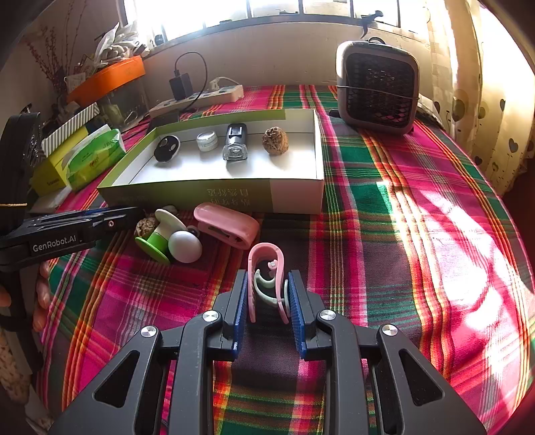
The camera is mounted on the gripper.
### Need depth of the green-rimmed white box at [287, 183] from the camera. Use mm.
140 millimetres

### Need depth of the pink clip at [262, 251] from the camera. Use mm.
129 millimetres

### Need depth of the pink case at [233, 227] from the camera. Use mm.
137 millimetres

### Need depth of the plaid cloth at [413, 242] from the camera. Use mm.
132 millimetres

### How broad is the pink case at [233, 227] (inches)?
0.9 inches

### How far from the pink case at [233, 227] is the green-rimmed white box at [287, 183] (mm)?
48 millimetres

